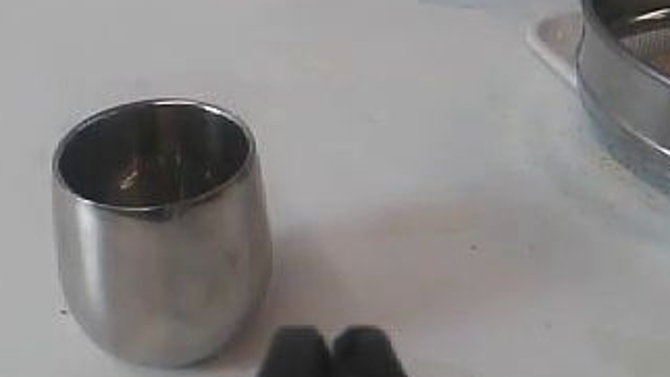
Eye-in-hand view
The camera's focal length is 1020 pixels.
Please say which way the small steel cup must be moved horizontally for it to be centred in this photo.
Right.
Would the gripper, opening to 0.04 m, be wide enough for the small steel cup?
No.
